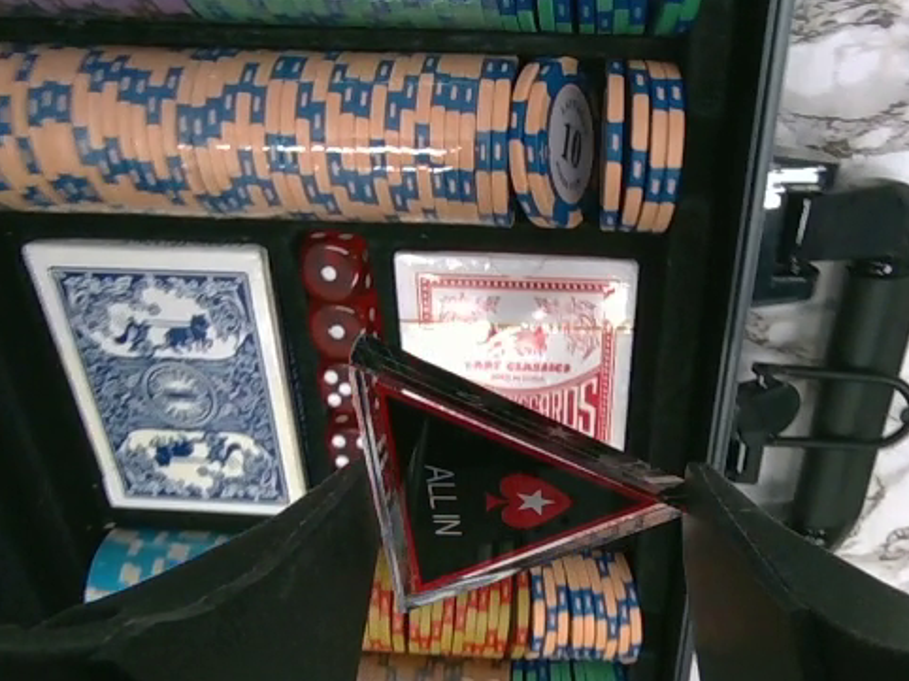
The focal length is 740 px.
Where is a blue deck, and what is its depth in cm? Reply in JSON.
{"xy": [163, 370], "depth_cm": 21.7}
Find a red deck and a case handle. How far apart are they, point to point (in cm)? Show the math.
Red deck: at (527, 331), depth: about 20.6 cm
Case handle: at (855, 382), depth: about 21.4 cm
Offset across the image: about 9.6 cm
Depth offset = 21.4 - 20.6 = 0.8 cm
Straight-line distance = sqrt(offset across the image^2 + depth offset^2) = sqrt(9.6^2 + 0.8^2) = 9.6 cm
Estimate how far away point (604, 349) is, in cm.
20.8
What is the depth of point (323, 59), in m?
0.17
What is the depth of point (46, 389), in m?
0.22
